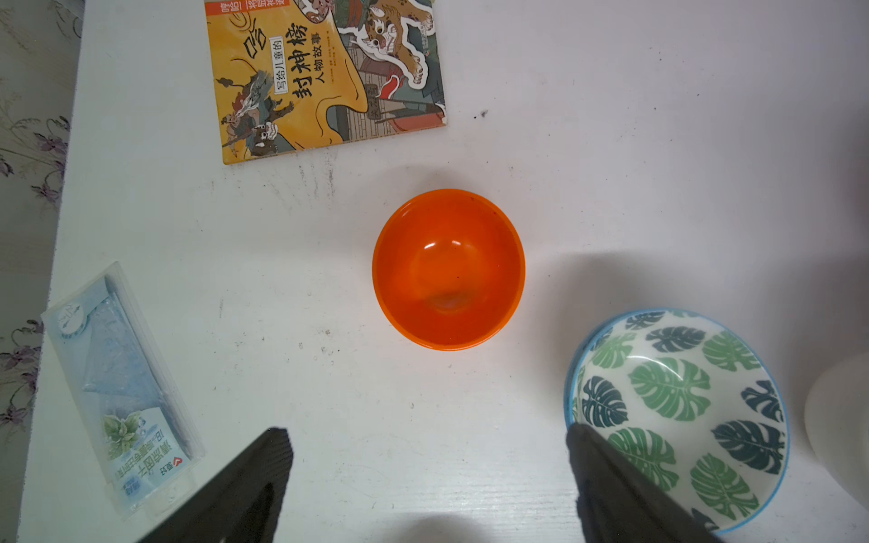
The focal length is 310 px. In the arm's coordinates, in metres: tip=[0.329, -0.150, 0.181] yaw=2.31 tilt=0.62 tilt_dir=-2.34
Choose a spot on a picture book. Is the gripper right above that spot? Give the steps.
Picture book: at (329, 75)
Spot straight below the gripper: (438, 360)
Offset right in the image ≈ -0.108 m
Offset up in the image ≈ 0.260 m
Image right, in the arm's axes = (cos(yaw), sin(yaw)) = (cos(2.31), sin(2.31)) = (-0.674, 0.739)
Image up, in the arm's axes = (-sin(yaw), cos(yaw)) = (-0.739, -0.674)
Move = offset right · image right + offset up · image up = -0.108 · (-0.674, 0.739) + 0.260 · (-0.739, -0.674) = (-0.119, -0.255) m
New position = tip + move = (0.329, -0.150) + (-0.119, -0.255) = (0.210, -0.405) m
Distance to move = √((-0.119)² + (-0.255)²) = 0.281 m
Lined up (within 0.02 m)? 0.281 ≥ 0.02, so no
